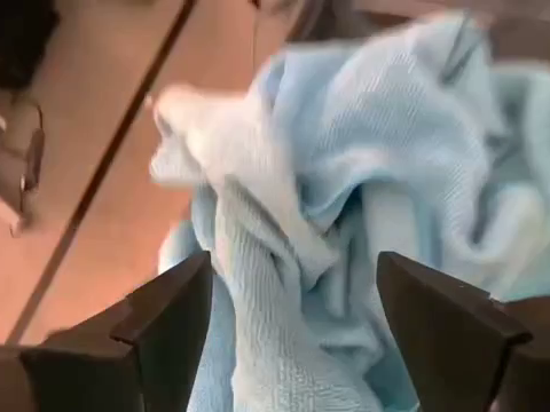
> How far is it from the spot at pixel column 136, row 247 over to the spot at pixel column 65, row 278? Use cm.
37.1 cm
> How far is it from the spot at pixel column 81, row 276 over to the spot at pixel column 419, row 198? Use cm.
155.2 cm
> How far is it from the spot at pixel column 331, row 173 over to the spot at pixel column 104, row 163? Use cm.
156.4 cm
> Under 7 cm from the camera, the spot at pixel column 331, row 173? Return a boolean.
False
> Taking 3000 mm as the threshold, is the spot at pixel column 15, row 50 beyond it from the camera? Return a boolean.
False
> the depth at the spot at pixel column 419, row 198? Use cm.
15.3 cm
